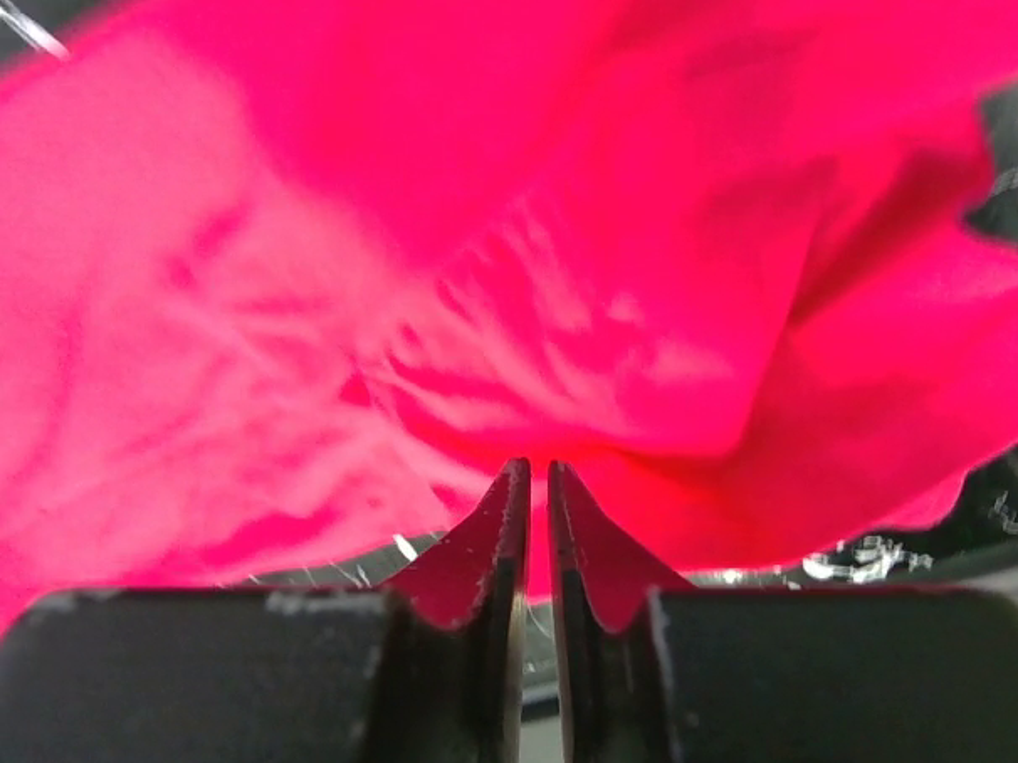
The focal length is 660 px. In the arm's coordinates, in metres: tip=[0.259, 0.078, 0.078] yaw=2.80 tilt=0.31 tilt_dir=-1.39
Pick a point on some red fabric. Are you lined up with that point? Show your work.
Red fabric: at (353, 244)
Where the gripper would land: (563, 368)
Error right in the image ≈ -0.058 m
Error up in the image ≈ 0.034 m
Image right, in the arm's axes = (cos(yaw), sin(yaw)) = (cos(2.80), sin(2.80)) = (-0.942, 0.335)
Image up, in the arm's axes = (-sin(yaw), cos(yaw)) = (-0.335, -0.942)
Move = error right · image right + error up · image up = -0.058 · (-0.942, 0.335) + 0.034 · (-0.335, -0.942) = (0.043, -0.051) m
Target = tip + move = (0.259, 0.078) + (0.043, -0.051) = (0.302, 0.027) m
Distance to move = √(0.043² + (-0.051)²) = 0.067 m
Lined up (within 0.02 m)? 0.067 ≥ 0.02, so no
